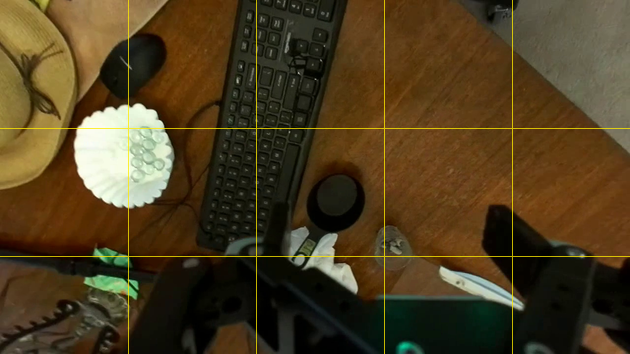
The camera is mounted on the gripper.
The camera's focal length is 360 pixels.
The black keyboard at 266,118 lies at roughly 50.8 centimetres from the camera.
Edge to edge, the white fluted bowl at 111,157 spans 14.1 centimetres.
